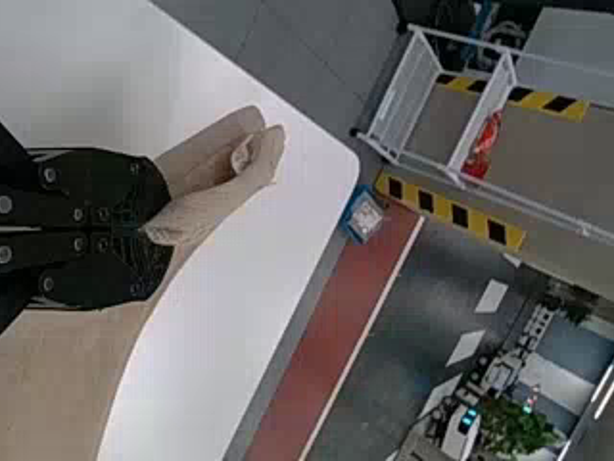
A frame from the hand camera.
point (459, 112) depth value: 2.1 m
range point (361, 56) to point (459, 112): 0.6 m
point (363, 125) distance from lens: 2.0 m
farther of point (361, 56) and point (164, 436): Point (361, 56)
